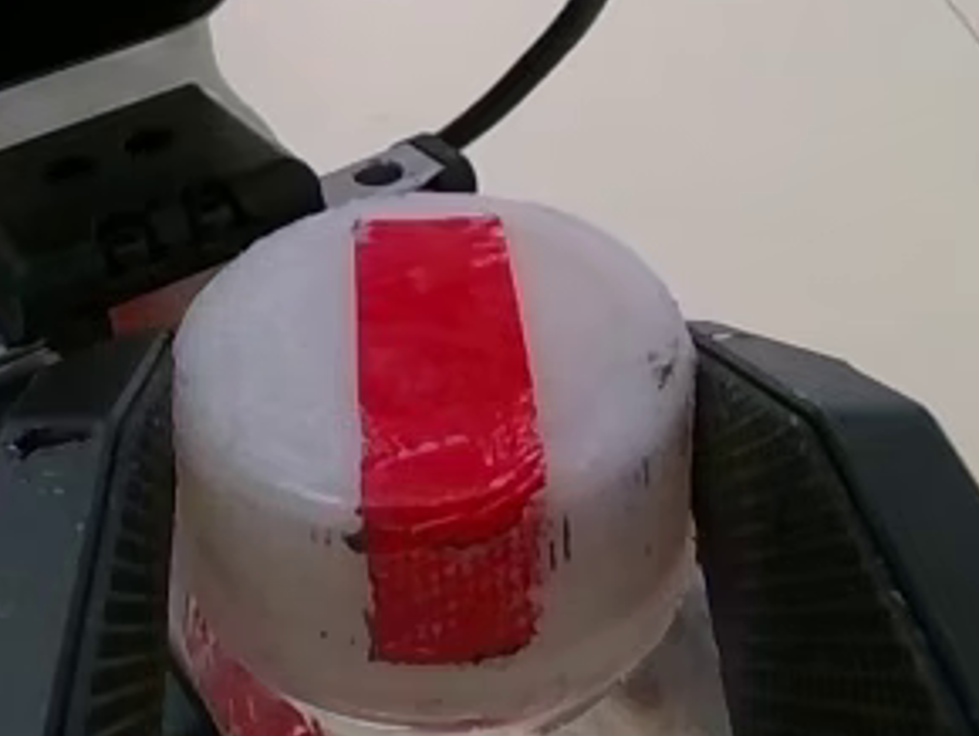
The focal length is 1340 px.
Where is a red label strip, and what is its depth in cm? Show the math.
Location: (454, 460)
Opposite edges: (362, 440), (538, 440)
Apparent size = 538 - 362 = 176 px
Physical size ≈ 1.1 cm
Depth = focal length × physical size / apparent size = 1340 × 1.1 / 176 = 8.4 cm
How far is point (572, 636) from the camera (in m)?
0.089
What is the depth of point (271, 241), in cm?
11.2
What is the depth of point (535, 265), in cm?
10.0
